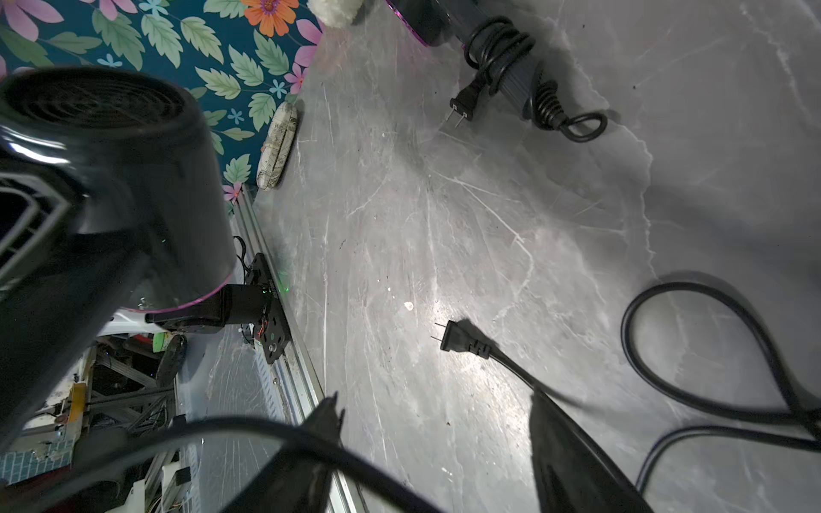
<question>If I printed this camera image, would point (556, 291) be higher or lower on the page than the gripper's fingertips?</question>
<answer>higher</answer>
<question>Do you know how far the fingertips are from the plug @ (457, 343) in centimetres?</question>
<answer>18.6 cm</answer>
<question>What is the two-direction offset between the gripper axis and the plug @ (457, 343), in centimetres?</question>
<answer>3.1 cm right / 11.0 cm down</answer>
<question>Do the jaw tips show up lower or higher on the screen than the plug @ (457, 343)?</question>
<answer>lower</answer>
